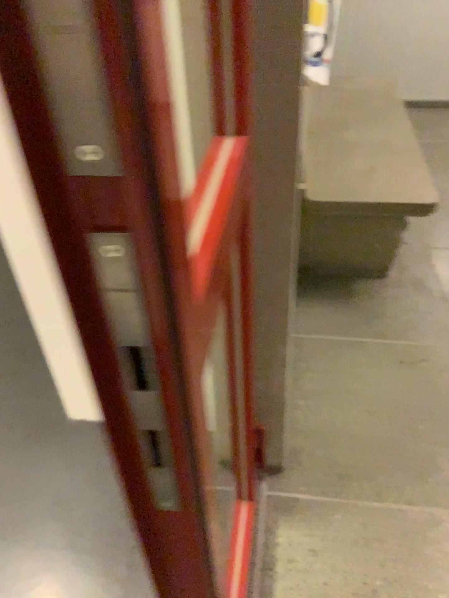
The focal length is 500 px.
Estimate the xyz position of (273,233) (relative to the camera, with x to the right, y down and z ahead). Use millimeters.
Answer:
(103, -121, 1033)

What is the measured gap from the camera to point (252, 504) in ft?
4.62

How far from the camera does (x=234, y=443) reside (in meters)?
1.21

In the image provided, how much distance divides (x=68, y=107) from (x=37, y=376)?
179 cm

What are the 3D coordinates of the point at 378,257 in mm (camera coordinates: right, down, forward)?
(691, -159, 2236)

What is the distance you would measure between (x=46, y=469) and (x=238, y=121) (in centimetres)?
129

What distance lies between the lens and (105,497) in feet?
4.85

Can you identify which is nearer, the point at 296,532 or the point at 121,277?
the point at 121,277

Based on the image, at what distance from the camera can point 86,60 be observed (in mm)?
254

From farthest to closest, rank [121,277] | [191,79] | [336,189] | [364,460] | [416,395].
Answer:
[336,189] → [416,395] → [364,460] → [191,79] → [121,277]

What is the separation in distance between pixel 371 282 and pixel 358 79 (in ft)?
5.32

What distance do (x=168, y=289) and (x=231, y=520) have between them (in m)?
1.10

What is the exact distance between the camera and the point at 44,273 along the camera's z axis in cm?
132

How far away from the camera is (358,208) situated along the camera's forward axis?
1.96 metres

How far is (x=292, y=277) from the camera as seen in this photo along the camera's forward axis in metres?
2.16

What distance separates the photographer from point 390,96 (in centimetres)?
289

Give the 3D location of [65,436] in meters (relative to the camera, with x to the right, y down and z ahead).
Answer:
(-0.52, 0.48, 1.67)

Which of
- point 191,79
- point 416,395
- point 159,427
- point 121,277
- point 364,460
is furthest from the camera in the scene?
point 416,395

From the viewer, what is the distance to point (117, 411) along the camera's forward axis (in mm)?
420

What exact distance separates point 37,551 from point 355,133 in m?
2.18

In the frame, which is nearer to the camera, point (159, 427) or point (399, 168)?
point (159, 427)

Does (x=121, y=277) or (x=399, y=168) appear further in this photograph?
(x=399, y=168)

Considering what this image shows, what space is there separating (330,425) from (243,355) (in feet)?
2.27
